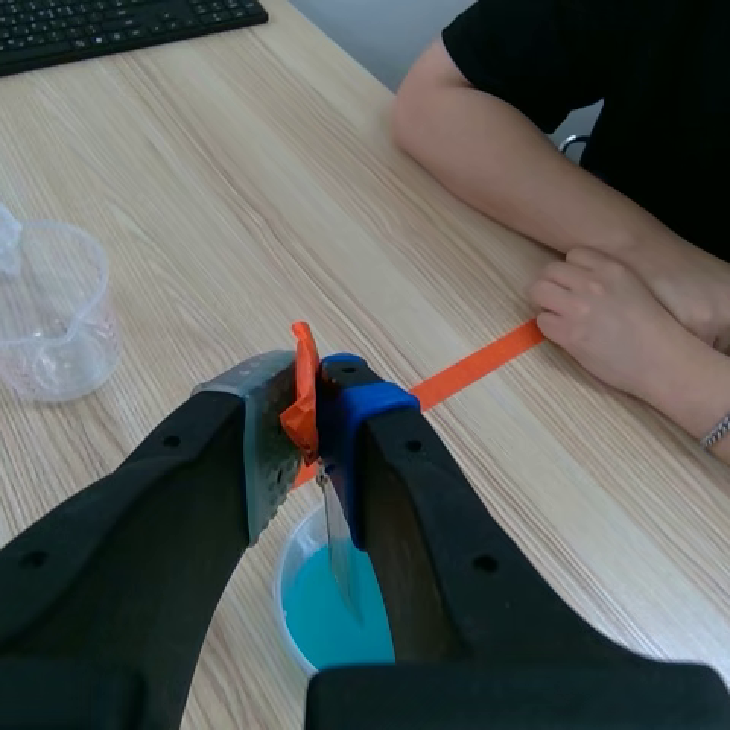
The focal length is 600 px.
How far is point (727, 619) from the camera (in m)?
0.358
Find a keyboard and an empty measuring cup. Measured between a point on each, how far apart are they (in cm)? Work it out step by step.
Keyboard: at (26, 32), depth: about 59.8 cm
Empty measuring cup: at (26, 312), depth: about 40.0 cm
Gap in the image plane: about 32.4 cm
Depth gap = 59.8 - 40.0 = 19.8 cm
Total distance = sqrt(gap in the image plane^2 + depth gap^2) = sqrt(32.4^2 + 19.8^2) = 38.0 cm
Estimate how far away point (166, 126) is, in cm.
56.1
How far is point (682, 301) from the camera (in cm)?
42.9
